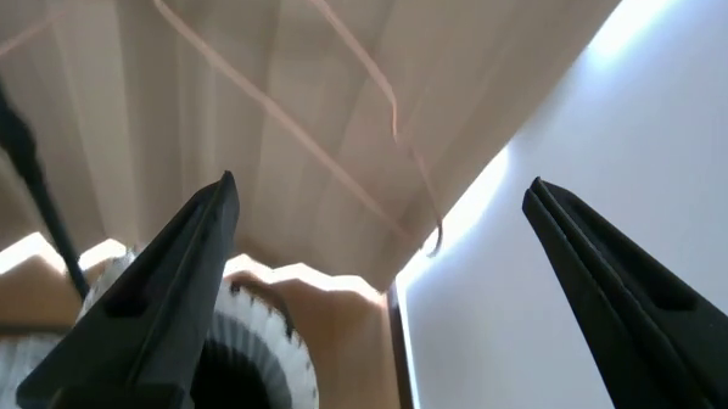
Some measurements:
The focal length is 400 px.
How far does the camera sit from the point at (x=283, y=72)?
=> approximately 729 mm
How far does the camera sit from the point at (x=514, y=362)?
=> approximately 791 mm
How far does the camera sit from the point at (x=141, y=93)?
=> approximately 686 mm
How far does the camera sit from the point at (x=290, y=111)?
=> approximately 804 mm
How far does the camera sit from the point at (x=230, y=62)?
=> approximately 690 mm
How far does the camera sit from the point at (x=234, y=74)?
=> approximately 709 mm
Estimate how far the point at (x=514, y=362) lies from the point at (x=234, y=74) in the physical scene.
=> approximately 773 mm
